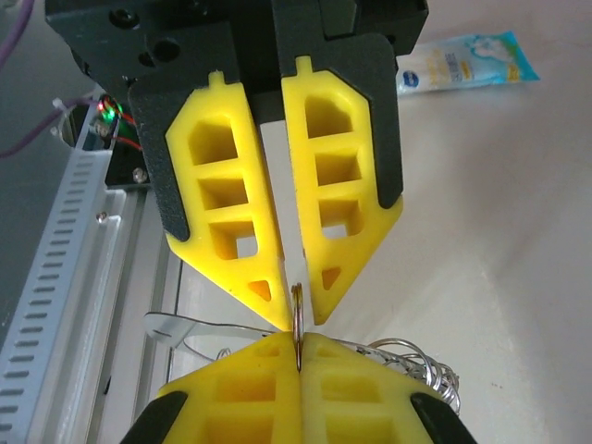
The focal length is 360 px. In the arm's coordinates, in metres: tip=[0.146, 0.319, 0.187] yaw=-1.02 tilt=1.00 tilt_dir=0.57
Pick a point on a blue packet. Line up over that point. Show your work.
Blue packet: at (472, 60)
Spot straight below the gripper: (303, 404)
Offset right in the picture ~ 0.184 m
Offset up in the picture ~ 0.332 m
Picture right, in the arm's axes = (cos(yaw), sin(yaw)) = (cos(-1.02), sin(-1.02)) = (0.523, -0.852)
Picture up, in the arm's axes = (-sin(yaw), cos(yaw)) = (0.852, 0.523)
Move = offset right * picture right + offset up * picture up = 0.184 * (0.523, -0.852) + 0.332 * (0.852, 0.523) = (0.379, 0.017) m
New position = tip + move = (0.146, 0.319) + (0.379, 0.017) = (0.525, 0.336) m
Length of the move = sqrt(0.379**2 + 0.017**2) = 0.379 m
Lined up to begin with (within 0.02 m)? 0.379 >= 0.02, so no
